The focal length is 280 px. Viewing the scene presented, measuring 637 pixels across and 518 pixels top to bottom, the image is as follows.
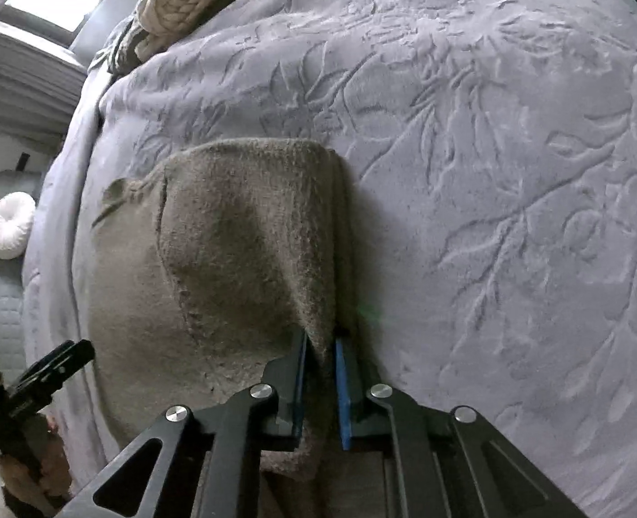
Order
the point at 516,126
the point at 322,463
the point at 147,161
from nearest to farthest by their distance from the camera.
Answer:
the point at 516,126
the point at 322,463
the point at 147,161

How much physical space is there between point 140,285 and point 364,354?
154 millimetres

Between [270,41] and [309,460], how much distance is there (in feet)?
0.91

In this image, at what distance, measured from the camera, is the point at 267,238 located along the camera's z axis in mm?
126

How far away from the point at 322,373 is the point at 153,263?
0.444 feet

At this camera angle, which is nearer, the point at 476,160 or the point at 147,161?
the point at 476,160

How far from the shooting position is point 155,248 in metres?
0.17

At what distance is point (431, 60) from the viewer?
0.11 metres

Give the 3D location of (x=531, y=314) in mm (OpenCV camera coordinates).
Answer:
(81, 20, 80)

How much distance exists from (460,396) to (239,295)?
10.9 cm

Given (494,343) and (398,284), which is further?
(398,284)

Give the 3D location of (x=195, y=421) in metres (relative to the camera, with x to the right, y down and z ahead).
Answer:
(-0.037, 0.048, 0.067)

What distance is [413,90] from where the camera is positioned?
4.47 inches

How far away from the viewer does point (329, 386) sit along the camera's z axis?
0.11 metres

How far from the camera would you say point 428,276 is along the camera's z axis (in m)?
0.11

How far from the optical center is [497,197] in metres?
0.09

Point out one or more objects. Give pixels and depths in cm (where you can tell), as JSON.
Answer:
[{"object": "garment", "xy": [247, 241], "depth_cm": 13.0}, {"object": "white round cushion", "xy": [11, 226]}]

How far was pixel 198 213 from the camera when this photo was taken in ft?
0.46
